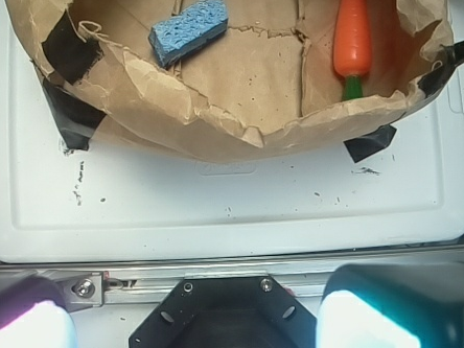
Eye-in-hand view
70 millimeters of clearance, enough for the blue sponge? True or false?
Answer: true
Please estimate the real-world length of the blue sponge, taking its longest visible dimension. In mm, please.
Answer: about 66 millimeters
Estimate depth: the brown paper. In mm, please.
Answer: about 283 millimeters
